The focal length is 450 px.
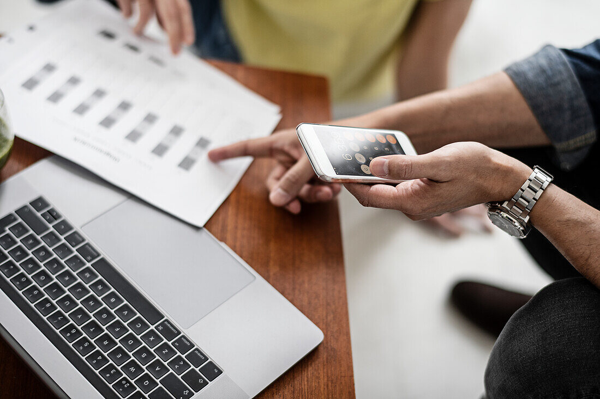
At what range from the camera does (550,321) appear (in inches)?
15.7

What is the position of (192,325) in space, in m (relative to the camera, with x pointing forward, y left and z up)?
(0.42, 0.10, -0.12)

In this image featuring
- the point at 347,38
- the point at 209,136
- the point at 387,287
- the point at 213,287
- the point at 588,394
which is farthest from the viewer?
the point at 387,287

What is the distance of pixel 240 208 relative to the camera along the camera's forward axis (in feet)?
1.73

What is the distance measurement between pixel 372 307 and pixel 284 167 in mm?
573

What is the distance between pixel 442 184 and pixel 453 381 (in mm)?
684

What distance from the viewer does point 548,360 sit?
0.38m

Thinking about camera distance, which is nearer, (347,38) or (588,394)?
(588,394)

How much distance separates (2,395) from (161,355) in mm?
129

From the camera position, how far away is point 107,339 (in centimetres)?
39

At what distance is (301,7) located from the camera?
31.4 inches

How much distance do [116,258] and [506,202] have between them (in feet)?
1.29

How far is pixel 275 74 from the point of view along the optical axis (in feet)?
2.26

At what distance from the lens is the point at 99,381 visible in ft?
1.23

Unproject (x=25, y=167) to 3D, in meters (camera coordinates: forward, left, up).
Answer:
(0.50, 0.30, 0.04)

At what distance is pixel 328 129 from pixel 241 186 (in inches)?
6.2

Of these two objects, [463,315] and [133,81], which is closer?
[133,81]

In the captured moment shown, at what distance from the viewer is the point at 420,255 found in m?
1.11

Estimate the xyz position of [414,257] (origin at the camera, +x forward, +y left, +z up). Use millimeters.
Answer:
(1110, -286, -145)

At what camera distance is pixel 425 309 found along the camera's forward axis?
3.39 ft

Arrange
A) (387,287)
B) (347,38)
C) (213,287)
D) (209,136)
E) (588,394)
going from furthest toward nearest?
(387,287) → (347,38) → (209,136) → (213,287) → (588,394)

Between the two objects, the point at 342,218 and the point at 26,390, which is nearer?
the point at 26,390

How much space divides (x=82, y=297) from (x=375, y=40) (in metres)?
0.71
